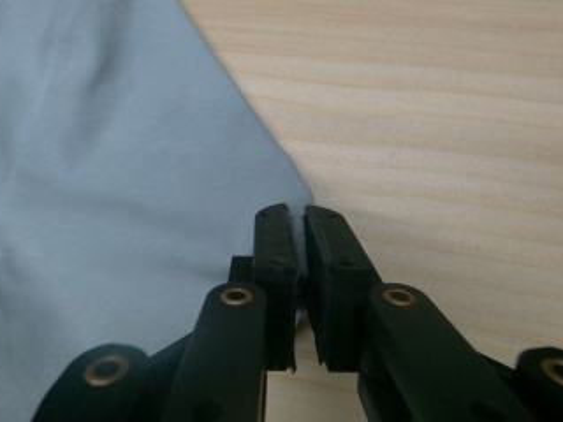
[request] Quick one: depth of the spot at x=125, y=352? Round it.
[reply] Approximately 6 centimetres
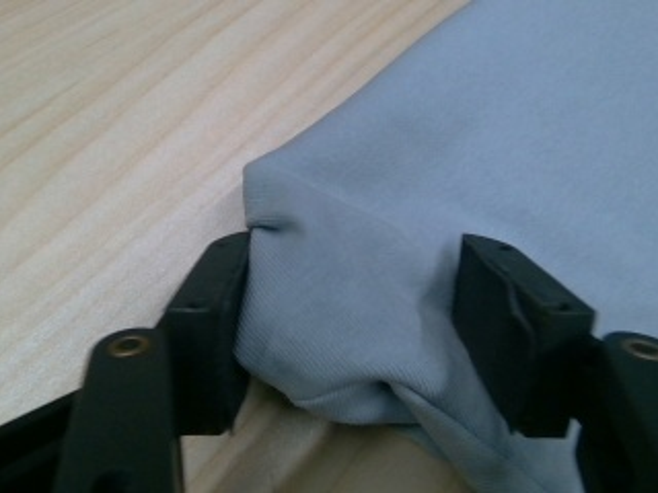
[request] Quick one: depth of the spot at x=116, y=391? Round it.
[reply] Approximately 6 centimetres
